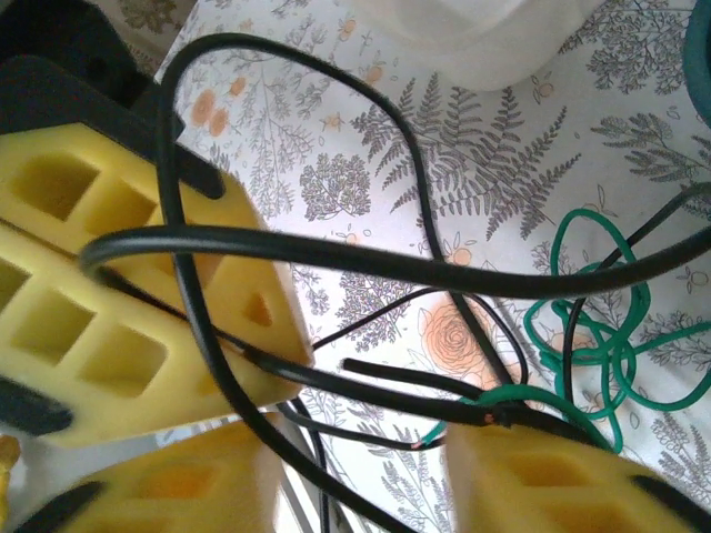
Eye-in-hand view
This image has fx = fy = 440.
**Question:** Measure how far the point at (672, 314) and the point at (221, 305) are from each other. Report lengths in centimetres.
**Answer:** 18.7 cm

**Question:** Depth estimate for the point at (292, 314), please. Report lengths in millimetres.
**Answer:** 79 mm

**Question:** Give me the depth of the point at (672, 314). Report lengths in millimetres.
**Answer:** 179 mm

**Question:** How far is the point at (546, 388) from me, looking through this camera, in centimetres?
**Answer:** 20.2 cm

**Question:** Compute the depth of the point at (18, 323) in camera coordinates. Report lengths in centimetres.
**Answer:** 6.5 cm

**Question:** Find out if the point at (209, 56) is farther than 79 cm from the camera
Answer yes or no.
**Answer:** no

